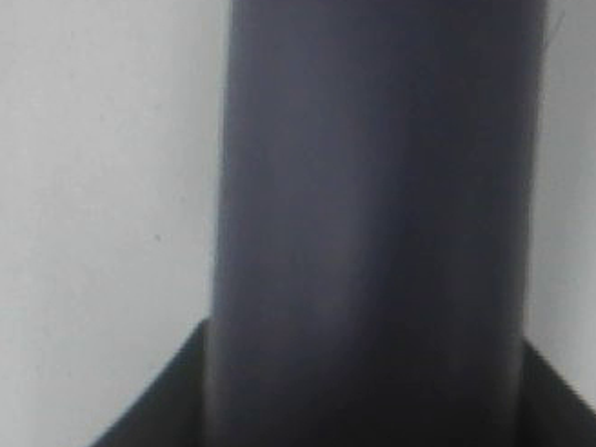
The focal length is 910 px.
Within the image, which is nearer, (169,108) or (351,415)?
(351,415)

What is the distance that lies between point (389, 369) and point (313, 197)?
1.6 cm

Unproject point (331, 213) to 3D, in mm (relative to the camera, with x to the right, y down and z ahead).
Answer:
(3, -1, 78)

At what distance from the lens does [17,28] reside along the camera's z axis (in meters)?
0.202

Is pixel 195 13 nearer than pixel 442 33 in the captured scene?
No

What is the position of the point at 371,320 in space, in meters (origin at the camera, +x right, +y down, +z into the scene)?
(0.006, 0.008, 0.079)

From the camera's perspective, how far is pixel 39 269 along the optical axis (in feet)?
0.713

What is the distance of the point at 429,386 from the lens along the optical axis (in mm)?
81

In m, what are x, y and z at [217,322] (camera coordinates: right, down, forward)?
(-0.008, 0.009, 0.089)

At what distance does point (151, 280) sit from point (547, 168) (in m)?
0.097

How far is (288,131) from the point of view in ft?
0.261

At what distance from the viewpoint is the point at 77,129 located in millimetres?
208

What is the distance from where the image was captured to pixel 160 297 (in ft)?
0.719

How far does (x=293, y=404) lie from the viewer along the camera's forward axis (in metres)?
0.082

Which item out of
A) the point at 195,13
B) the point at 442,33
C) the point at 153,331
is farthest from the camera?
the point at 153,331

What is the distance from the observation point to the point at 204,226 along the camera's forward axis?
0.214 metres

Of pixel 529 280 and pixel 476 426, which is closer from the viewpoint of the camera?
pixel 476 426

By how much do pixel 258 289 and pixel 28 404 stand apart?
0.161 meters

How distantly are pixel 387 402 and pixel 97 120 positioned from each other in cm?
14.3

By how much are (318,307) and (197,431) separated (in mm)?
21

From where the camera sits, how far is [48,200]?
0.698 feet

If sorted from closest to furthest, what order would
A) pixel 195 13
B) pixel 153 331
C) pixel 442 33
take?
pixel 442 33, pixel 195 13, pixel 153 331
